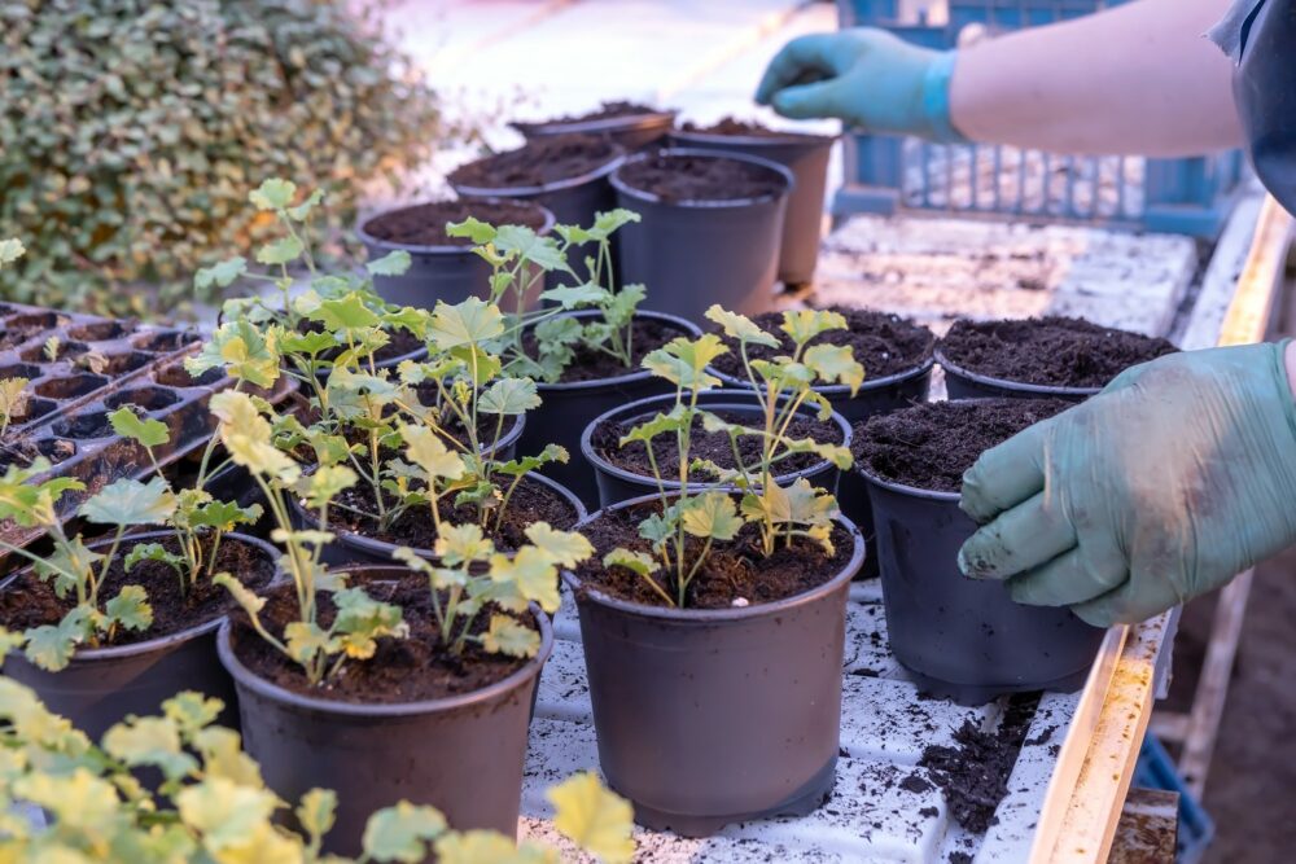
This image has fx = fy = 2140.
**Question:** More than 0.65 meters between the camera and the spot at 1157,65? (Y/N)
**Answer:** Y

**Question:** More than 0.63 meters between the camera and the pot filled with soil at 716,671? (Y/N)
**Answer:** Y

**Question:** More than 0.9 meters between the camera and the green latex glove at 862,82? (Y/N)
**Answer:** Y

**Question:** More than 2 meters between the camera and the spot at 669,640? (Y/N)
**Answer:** N

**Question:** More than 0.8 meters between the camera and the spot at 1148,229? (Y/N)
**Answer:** Y

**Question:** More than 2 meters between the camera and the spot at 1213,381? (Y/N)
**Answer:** N

